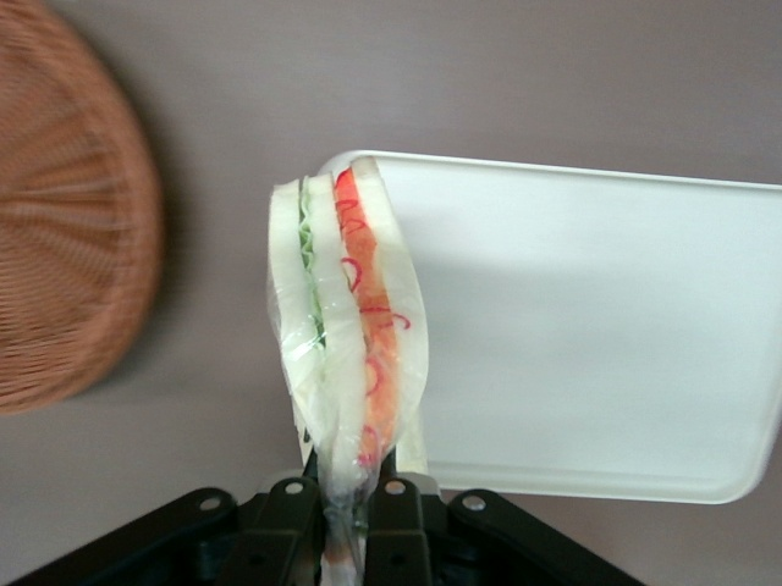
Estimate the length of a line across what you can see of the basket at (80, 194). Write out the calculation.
Physical size ≈ 21.8 cm
Opposite edges: (80, 42), (80, 390)
Size in the image = 390 - 42 = 348 px
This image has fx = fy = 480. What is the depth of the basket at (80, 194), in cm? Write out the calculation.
Depth = focal length · physical size / size in the image = 480 · 21.8 / 348 = 30.1 cm
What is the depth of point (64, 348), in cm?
34.4
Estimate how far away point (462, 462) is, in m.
0.398
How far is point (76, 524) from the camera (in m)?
0.416
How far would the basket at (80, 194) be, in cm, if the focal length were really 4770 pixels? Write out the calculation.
Depth = focal length · physical size / size in the image = 4770 · 21.8 / 348 = 298.8 cm
